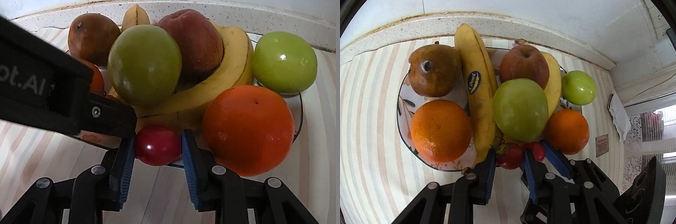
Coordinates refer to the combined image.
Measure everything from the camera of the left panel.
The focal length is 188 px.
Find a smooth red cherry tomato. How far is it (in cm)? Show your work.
Position in the image: (158, 145)
Endpoints: (158, 124), (158, 166)
Size in the image = 166 - 124 = 42 px
True size ≈ 2.6 cm
Depth = focal length · true size / size in the image = 188 · 2.6 / 42 = 11.6 cm
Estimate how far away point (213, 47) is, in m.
0.15
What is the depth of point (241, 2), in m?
0.23
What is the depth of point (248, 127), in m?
0.09
